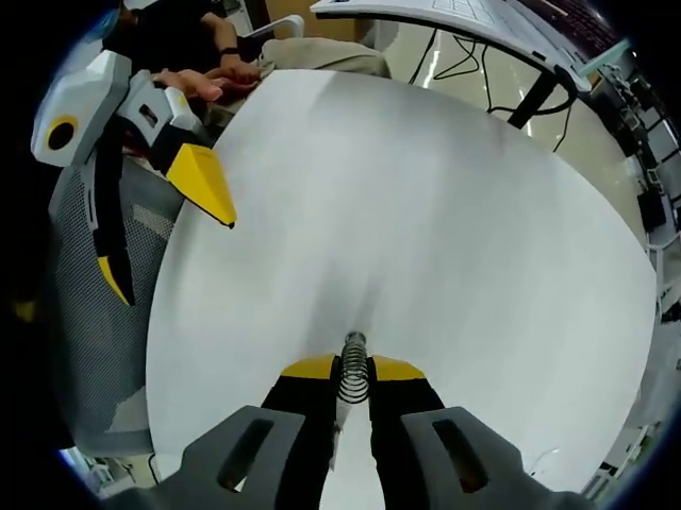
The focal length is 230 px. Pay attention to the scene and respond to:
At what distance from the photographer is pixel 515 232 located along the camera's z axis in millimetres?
190

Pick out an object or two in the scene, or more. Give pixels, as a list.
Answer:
- small spring (353, 380)

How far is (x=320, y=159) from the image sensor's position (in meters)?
0.210

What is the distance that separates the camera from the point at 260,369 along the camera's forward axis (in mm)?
175

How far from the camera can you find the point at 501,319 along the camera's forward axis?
0.176 m

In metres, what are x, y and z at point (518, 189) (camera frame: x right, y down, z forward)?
(0.198, -0.082, 0.199)

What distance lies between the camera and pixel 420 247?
0.191 meters

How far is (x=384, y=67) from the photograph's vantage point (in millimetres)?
503

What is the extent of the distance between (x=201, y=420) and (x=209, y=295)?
0.496 feet

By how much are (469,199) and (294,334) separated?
0.688 ft

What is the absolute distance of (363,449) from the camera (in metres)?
0.157

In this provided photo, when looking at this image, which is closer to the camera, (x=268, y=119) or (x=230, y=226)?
(x=230, y=226)

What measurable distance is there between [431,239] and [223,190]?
0.167 m

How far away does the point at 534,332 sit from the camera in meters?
0.171

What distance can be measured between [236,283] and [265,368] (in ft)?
0.270

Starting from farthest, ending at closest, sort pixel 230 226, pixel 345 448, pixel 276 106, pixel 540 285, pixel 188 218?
pixel 276 106 → pixel 188 218 → pixel 540 285 → pixel 345 448 → pixel 230 226

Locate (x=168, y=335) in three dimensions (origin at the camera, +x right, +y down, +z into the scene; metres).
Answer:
(-0.203, 0.085, 0.182)

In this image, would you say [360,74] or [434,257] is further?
[360,74]
